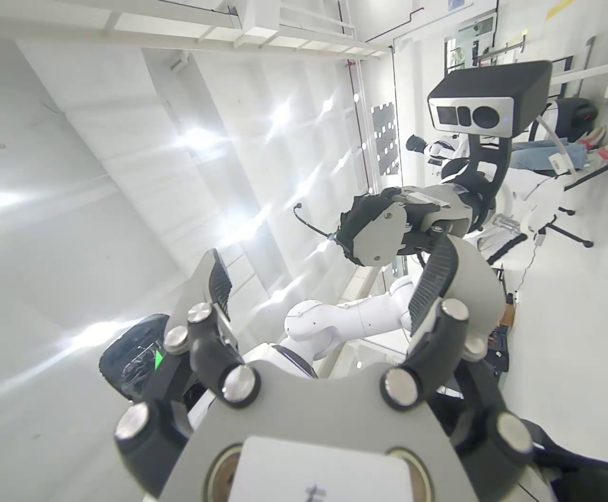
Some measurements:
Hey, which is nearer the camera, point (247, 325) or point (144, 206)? point (144, 206)
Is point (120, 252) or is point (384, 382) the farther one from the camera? point (120, 252)
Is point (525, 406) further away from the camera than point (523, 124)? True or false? true
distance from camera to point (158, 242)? 3.18 m
